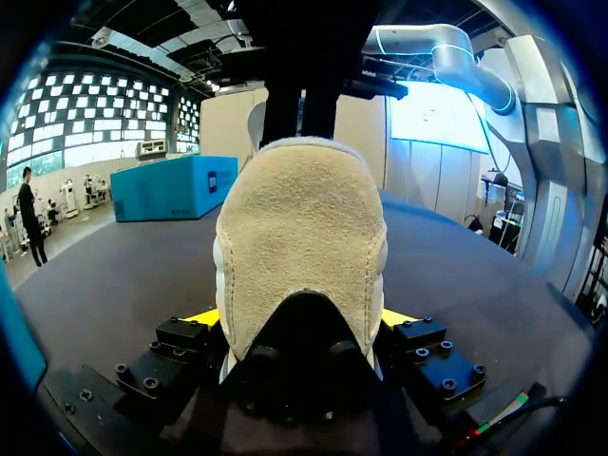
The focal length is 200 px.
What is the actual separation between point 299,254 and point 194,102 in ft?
22.723

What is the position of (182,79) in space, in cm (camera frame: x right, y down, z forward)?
(-343.5, -441.8, 371.9)

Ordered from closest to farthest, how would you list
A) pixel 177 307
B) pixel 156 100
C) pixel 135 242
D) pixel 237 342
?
pixel 237 342 → pixel 177 307 → pixel 135 242 → pixel 156 100

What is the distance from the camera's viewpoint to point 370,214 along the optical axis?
0.078 meters

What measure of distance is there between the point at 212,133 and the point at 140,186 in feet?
8.077

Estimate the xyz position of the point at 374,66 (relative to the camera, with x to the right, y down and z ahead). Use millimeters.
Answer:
(49, -112, 95)

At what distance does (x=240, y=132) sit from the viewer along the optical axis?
2284mm

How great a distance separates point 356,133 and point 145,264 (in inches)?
88.60

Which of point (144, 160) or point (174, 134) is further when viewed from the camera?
point (174, 134)

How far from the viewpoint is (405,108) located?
5.054ft

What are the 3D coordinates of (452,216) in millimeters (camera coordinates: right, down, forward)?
(2014, -223, 2136)

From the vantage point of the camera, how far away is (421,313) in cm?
14.4

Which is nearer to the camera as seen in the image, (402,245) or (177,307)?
(177,307)

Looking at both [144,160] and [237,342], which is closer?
[237,342]

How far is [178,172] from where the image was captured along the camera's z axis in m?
0.360

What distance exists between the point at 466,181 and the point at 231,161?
270.7 centimetres

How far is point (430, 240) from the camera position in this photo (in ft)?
0.985

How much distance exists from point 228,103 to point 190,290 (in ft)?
9.230

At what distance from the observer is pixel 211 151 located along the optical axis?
239.8cm

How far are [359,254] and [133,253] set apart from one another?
33.2 centimetres

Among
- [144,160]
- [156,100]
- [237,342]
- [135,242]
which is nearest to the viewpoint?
[237,342]

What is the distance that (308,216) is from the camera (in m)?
0.075

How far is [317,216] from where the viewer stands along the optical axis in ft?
0.247
